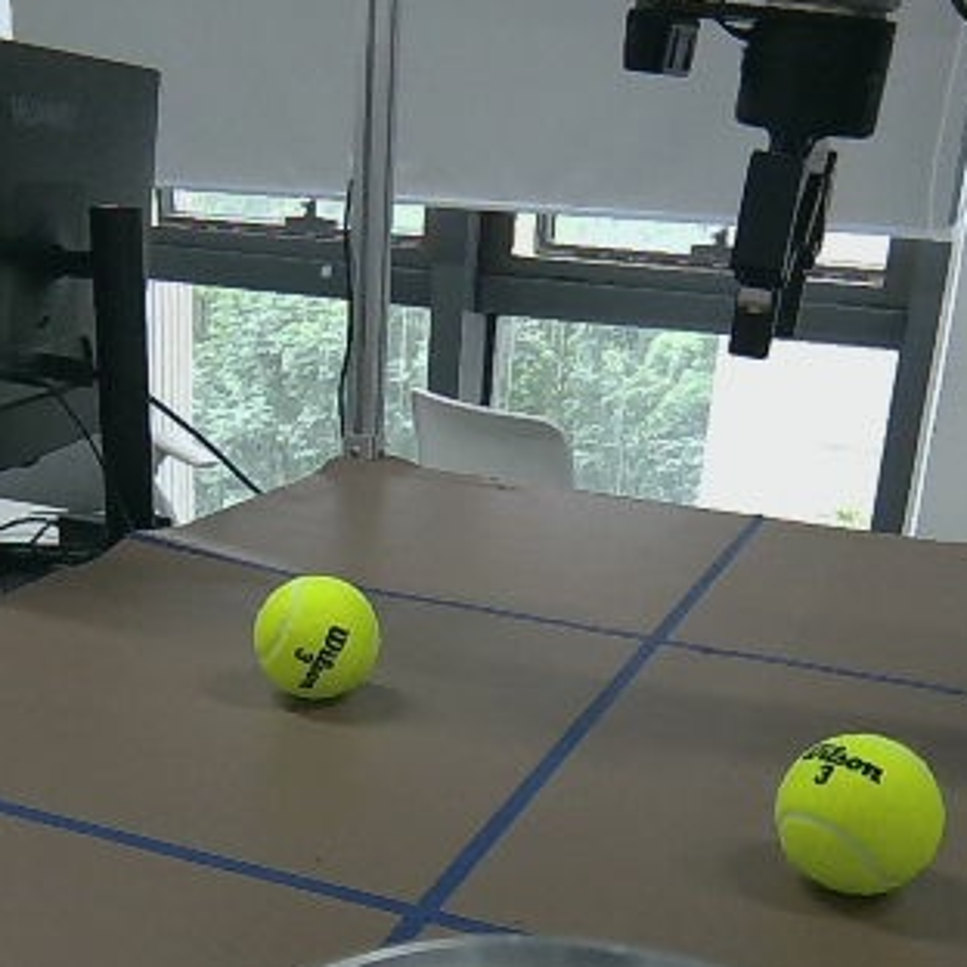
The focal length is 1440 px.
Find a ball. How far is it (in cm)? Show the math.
Pixel: (856, 798)
Endpoints: (776, 813), (943, 813)
Apparent size = 943 − 776 = 167 px
Real size ≈ 6.8 cm
Distance = focal length × real size / apparent size = 1440 × 6.8 / 167 = 58.6 cm
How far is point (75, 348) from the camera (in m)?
1.21
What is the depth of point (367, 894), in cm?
59.3
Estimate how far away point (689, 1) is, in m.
0.74
